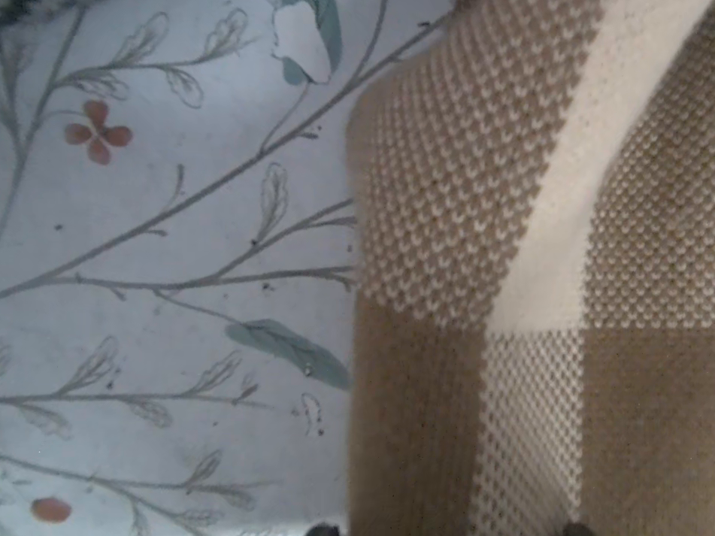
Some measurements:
Question: How far is the checked scarf located at (673, 209) from me, looking through this camera, in cm? Reply in plain English.
Answer: The checked scarf located at (673, 209) appears at a camera distance of 8.5 cm.

Question: Give me the range from the camera to the spot at (265, 441). (in cm) Reply in plain English.
Answer: The camera sees the spot at (265, 441) at a depth of 12.1 cm.

Question: Please compute the straight-line distance between the bare floral table located at (48, 328) and the spot at (265, 441). (in cm) Reply in plain English.
Answer: Between the bare floral table located at (48, 328) and the spot at (265, 441), the distance is 5.1 cm.

Question: Does the bare floral table located at (48, 328) appear closer to the camera than the spot at (568, 373) in this picture? True or false?
Answer: False.

Question: So how far away from us is the spot at (78, 68) in this picture, in cm? Reply in plain English.
Answer: The camera depth at the spot at (78, 68) is 11.8 cm.

Question: Next: the spot at (317, 120) or the spot at (607, 16), which is closer to the camera? Reply in plain English.
Answer: Between the spot at (607, 16) and the spot at (317, 120), the nearer to the camera turns out to be the spot at (607, 16).

Question: Check: the spot at (143, 408) nearer than 6 cm to camera? True or false?
Answer: False.

Question: 20 cm — is the spot at (71, 298) closer than that to the camera? True or false?
Answer: True.

